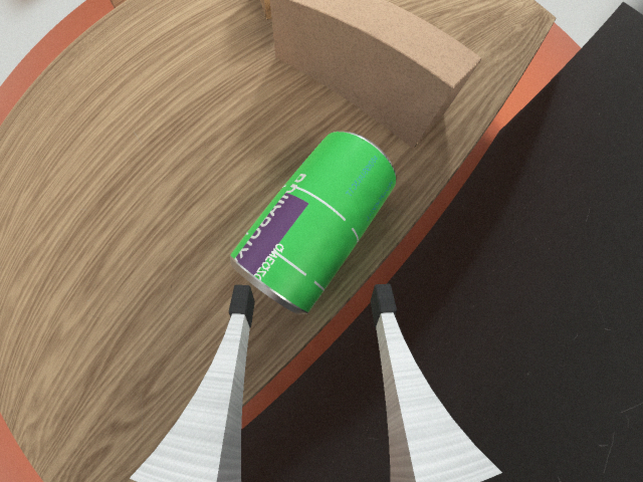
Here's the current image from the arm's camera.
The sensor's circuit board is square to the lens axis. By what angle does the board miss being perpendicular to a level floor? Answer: About 78 degrees.
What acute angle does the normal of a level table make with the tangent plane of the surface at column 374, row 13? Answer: About 90 degrees.
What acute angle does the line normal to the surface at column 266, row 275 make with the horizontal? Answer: About 88 degrees.
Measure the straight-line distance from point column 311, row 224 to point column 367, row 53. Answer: About 155 millimetres.
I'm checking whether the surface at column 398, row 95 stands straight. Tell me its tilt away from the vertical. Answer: About 0 degrees.
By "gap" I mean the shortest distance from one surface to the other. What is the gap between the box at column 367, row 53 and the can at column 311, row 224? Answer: About 64 millimetres.
